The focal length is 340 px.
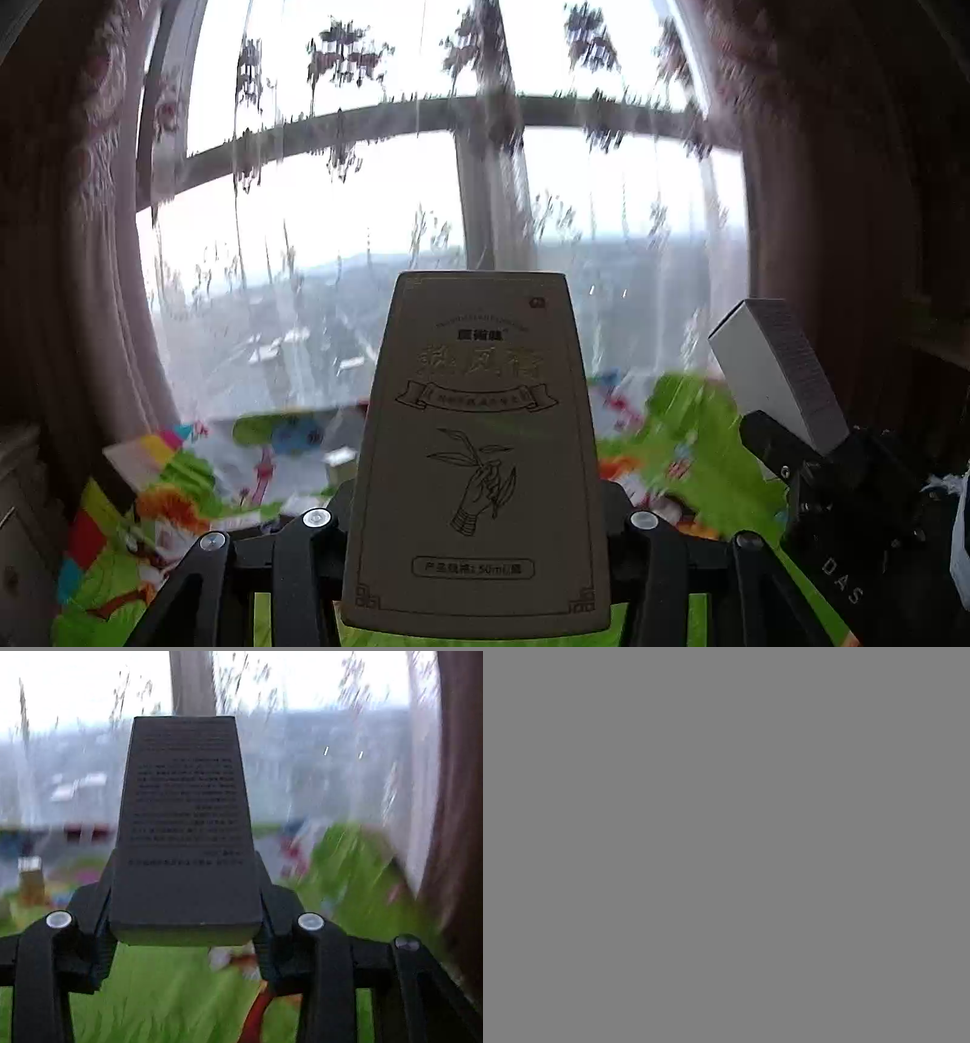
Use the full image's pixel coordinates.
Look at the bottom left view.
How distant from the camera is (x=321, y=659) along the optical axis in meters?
0.555

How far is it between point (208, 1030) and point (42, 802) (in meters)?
0.590

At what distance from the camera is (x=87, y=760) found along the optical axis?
1.964ft

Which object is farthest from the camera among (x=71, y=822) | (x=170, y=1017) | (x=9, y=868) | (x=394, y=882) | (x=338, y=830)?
(x=71, y=822)

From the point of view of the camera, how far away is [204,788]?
10.5 cm

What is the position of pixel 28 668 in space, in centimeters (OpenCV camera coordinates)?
(-42.9, -34.8, 50.4)

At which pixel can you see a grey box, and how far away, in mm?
(184,823), 98 mm

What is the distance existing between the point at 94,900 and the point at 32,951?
2.6 cm

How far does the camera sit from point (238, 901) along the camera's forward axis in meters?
0.090

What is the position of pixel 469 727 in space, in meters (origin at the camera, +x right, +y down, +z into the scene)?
(0.379, -0.161, 0.424)

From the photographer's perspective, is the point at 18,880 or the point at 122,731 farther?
the point at 122,731

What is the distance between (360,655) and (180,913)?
2.158ft

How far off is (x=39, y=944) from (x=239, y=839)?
0.204 ft

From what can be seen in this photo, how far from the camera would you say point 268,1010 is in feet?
0.947

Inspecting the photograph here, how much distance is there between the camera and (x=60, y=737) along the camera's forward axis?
0.573 metres

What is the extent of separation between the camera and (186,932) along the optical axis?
0.287ft

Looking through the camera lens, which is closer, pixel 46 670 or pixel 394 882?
pixel 394 882

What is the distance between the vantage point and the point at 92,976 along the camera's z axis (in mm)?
71
